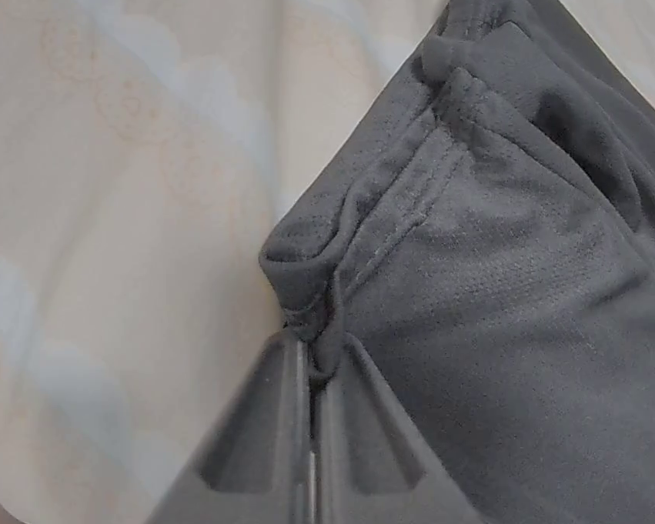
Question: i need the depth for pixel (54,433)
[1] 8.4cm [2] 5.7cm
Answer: [1] 8.4cm

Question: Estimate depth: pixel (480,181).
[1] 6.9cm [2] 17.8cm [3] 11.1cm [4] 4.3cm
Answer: [3] 11.1cm

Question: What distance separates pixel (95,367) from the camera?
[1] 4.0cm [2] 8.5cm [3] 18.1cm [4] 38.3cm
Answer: [2] 8.5cm

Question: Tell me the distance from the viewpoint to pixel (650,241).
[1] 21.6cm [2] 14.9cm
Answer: [2] 14.9cm

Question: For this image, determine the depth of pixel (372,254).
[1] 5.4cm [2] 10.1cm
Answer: [2] 10.1cm

